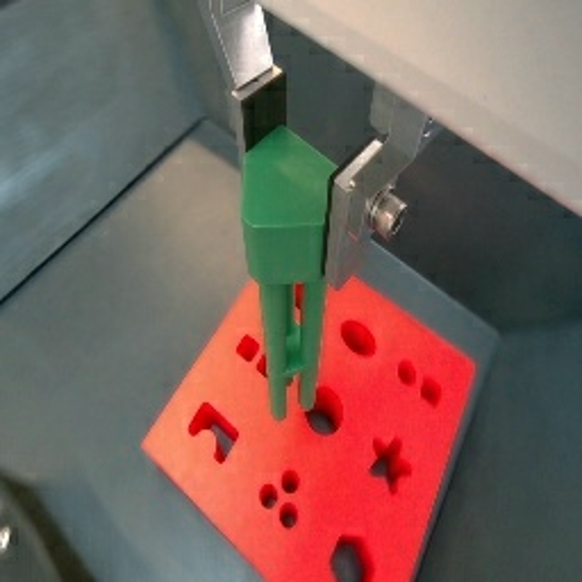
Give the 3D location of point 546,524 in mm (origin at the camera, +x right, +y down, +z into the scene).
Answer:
(205, 137, 275)

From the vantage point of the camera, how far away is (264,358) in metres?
0.356

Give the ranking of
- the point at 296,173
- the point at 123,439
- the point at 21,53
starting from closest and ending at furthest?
the point at 296,173 < the point at 123,439 < the point at 21,53

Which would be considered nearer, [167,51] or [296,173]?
[296,173]

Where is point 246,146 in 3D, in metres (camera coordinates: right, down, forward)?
(-0.015, -0.044, 0.143)

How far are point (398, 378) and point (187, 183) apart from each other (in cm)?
35.3

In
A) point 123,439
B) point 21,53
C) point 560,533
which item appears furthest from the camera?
point 21,53

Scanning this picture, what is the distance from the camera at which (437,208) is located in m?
0.401

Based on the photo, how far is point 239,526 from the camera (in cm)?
28.7

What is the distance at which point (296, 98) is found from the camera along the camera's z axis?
1.503 ft

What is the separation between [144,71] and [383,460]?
1.630ft

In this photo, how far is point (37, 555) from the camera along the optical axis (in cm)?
26.7

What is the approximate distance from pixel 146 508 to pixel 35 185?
1.068ft

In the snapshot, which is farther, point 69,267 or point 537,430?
point 69,267

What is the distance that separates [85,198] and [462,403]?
1.603ft

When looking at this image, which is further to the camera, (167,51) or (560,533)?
(167,51)

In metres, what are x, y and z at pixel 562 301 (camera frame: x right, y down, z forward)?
(0.287, 0.008, 0.362)

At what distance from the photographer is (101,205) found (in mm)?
485

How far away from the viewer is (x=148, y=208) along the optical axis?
49.2 cm

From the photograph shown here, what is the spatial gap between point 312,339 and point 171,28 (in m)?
0.482

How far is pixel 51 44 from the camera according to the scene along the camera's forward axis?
17.28 inches

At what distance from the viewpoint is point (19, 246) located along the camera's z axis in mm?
429

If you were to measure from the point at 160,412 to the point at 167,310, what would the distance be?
3.74 inches
